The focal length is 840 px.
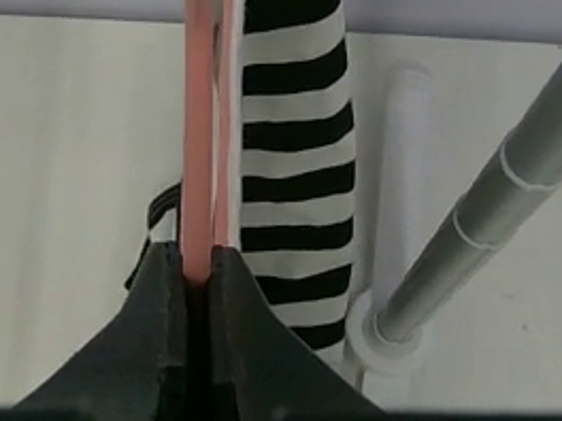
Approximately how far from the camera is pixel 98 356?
0.092m

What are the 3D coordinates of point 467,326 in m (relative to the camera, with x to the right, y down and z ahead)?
(0.120, 0.075, 0.561)

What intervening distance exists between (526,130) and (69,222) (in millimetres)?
388

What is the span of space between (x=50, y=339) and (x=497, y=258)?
301 mm

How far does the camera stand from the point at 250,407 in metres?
0.079

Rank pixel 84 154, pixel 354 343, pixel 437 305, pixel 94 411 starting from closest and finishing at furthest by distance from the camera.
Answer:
pixel 94 411, pixel 437 305, pixel 354 343, pixel 84 154

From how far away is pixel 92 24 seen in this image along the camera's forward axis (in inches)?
23.97

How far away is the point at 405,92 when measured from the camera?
23.23 inches

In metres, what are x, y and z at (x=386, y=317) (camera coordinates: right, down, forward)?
(0.059, 0.060, 0.483)

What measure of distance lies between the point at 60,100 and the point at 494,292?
1.076 ft

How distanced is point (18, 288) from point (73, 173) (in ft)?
0.287

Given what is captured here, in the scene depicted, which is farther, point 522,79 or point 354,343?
point 522,79

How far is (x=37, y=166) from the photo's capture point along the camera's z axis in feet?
1.875

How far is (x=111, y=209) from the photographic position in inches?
22.31

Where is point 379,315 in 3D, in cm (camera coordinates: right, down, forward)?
(5.8, 6.2, 50.6)

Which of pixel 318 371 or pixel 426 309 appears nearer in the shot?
pixel 318 371

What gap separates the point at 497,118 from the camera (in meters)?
0.608

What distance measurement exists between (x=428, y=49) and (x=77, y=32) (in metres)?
0.261

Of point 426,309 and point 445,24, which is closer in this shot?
point 426,309

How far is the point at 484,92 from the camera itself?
613 millimetres

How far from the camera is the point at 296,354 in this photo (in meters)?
0.095

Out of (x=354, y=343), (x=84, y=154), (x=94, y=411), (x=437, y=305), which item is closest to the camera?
(x=94, y=411)

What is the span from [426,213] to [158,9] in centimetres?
24.2
